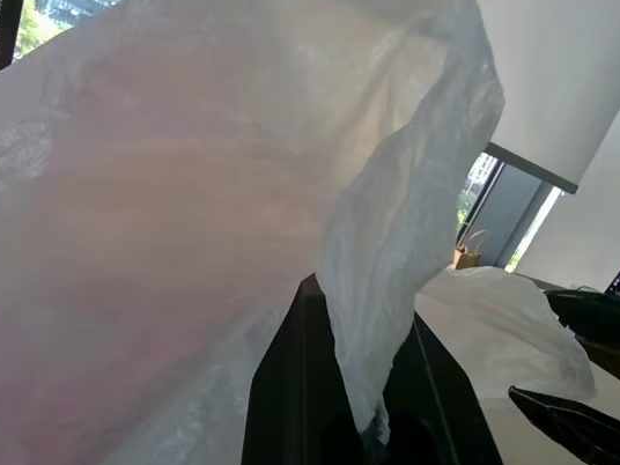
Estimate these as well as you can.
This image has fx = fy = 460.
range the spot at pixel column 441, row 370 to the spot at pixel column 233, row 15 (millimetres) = 103
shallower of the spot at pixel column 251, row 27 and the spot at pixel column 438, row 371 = spot at pixel column 438, row 371
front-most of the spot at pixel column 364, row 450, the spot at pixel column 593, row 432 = spot at pixel column 364, row 450
